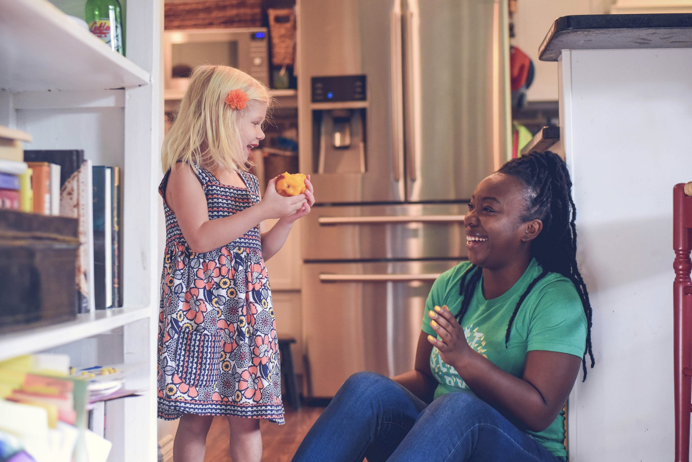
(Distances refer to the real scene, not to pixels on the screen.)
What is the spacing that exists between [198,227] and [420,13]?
181 centimetres

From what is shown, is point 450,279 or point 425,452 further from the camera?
point 450,279

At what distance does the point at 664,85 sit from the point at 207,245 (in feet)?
3.33

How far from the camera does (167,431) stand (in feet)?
6.02

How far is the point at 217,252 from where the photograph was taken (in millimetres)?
1260

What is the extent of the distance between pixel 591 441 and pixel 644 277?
36 centimetres

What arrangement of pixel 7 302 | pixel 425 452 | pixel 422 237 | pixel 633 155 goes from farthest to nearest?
pixel 422 237, pixel 633 155, pixel 425 452, pixel 7 302

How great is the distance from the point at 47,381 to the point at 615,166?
1.10m

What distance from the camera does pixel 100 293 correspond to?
33.9 inches

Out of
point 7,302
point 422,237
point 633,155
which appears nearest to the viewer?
point 7,302

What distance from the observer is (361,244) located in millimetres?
2584

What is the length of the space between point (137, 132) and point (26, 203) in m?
0.29

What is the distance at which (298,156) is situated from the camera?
2.86 m

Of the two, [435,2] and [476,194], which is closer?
[476,194]

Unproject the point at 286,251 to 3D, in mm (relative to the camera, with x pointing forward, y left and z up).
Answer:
(2805, 293, -101)

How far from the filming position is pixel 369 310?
102 inches

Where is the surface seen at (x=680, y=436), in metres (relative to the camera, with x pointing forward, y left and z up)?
(1.02, -0.60, -0.37)

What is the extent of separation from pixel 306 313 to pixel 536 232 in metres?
1.56

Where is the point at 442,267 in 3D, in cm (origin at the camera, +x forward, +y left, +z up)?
(257, -43, -17)

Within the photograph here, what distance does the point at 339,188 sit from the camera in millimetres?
2598

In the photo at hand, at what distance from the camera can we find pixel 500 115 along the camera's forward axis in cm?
257

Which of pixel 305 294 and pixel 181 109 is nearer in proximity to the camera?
pixel 181 109

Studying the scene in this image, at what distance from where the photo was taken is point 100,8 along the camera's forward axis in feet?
3.00
